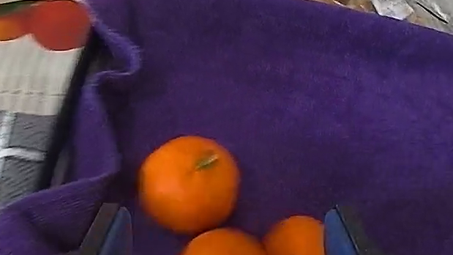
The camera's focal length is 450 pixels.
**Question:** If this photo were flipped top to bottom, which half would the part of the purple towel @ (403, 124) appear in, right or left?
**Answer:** Right

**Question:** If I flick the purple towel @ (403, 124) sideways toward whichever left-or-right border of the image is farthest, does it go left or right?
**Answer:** Left

